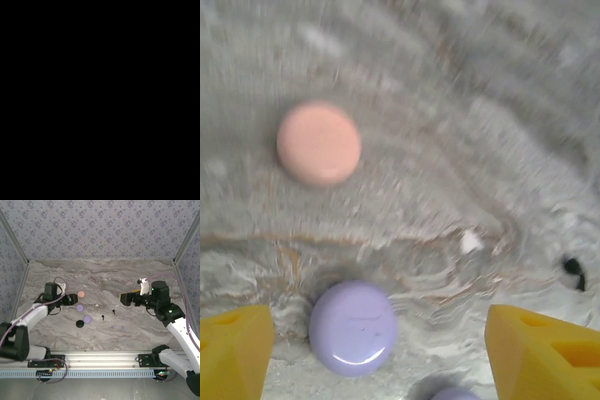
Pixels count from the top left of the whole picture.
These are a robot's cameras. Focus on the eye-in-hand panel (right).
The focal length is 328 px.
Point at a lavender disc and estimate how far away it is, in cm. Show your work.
Pixel: (352, 327)
Edge pixels: (331, 370), (373, 286)
Size in pixels = √((373 − 331)² + (370 − 286)²) = 94 px
True size ≈ 4.7 cm
Distance from the camera = focal length × true size / size in pixels = 328 × 4.7 / 94 = 16.4 cm
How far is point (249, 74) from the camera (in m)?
0.195
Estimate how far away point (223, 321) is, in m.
0.080
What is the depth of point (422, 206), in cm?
23.3
